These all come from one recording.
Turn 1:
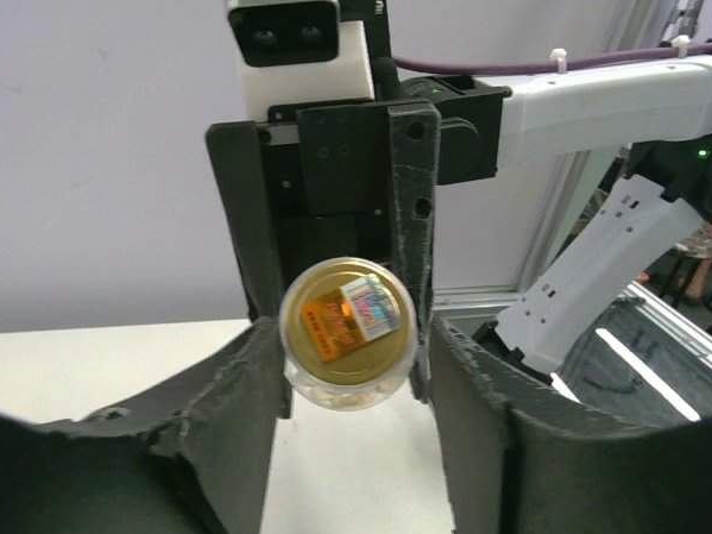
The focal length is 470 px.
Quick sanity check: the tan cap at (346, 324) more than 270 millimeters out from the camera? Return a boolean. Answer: False
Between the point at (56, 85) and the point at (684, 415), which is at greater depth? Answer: The point at (684, 415).
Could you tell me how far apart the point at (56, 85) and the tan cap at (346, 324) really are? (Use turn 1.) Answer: ~533 millimeters.
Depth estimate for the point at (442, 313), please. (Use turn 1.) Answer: ~776 millimeters.
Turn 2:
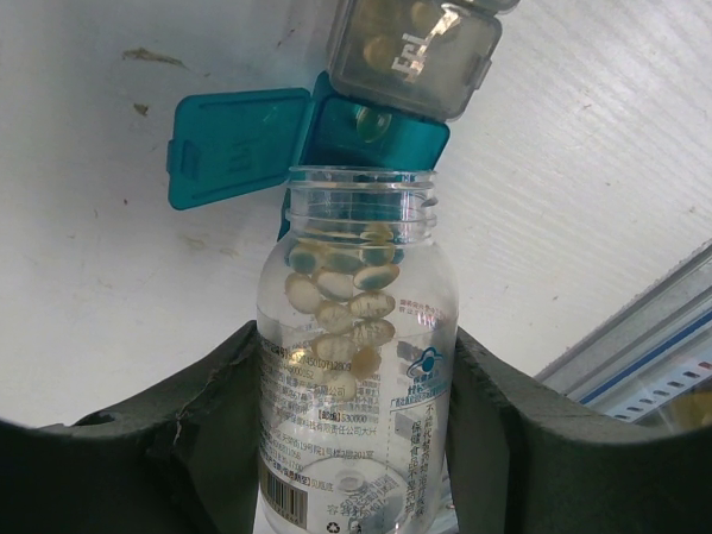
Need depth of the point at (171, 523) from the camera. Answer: ~70 millimeters.
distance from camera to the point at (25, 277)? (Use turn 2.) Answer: ~176 millimeters.
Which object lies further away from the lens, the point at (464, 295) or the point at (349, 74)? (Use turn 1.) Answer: The point at (464, 295).
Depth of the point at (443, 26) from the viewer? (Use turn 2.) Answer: ~112 millimeters.
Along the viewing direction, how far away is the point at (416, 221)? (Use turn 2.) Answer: ~109 millimeters.
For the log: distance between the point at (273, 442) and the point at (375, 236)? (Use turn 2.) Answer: ~56 millimeters.
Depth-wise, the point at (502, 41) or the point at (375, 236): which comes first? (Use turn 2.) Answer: The point at (375, 236).
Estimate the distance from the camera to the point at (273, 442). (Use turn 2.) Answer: ~113 millimeters.
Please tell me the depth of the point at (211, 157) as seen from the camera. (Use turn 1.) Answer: ~193 millimeters.
